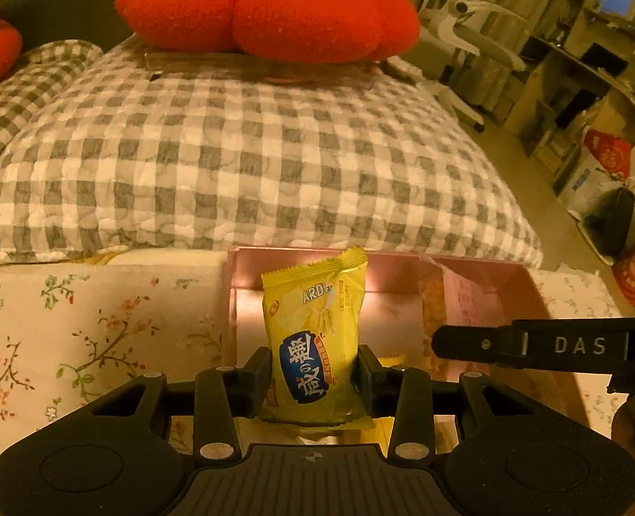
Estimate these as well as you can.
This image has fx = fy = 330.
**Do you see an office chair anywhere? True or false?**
True.

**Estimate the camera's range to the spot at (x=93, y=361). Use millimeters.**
167mm.

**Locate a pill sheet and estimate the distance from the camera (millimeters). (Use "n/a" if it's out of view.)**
n/a

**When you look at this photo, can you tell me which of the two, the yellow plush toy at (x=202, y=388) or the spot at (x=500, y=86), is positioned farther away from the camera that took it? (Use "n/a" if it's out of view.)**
n/a

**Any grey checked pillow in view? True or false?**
True.

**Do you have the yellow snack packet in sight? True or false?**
True.

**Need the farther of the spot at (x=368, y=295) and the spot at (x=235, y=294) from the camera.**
The spot at (x=368, y=295).

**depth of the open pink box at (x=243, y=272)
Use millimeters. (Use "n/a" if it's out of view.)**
219mm.

